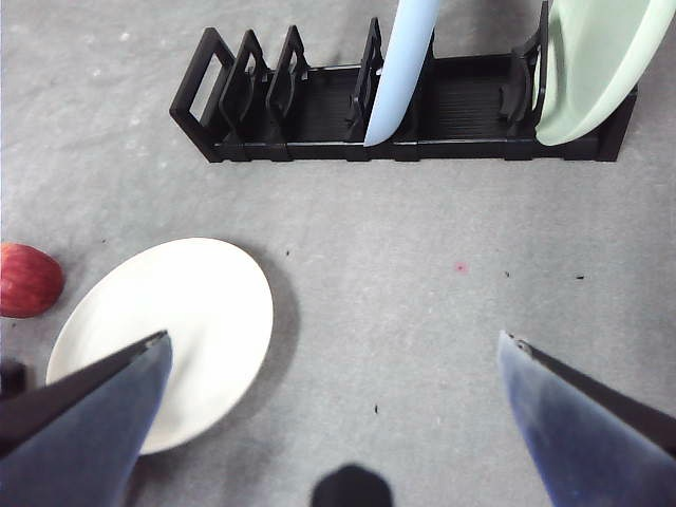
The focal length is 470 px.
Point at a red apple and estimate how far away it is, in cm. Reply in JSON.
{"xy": [26, 280], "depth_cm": 44.8}
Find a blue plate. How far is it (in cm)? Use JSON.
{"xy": [402, 63], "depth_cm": 32.7}
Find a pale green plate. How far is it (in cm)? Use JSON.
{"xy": [590, 63], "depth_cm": 38.0}
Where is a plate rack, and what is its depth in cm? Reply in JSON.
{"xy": [316, 105], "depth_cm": 51.4}
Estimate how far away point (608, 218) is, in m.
0.380
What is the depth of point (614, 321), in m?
0.345
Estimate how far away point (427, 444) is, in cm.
34.1
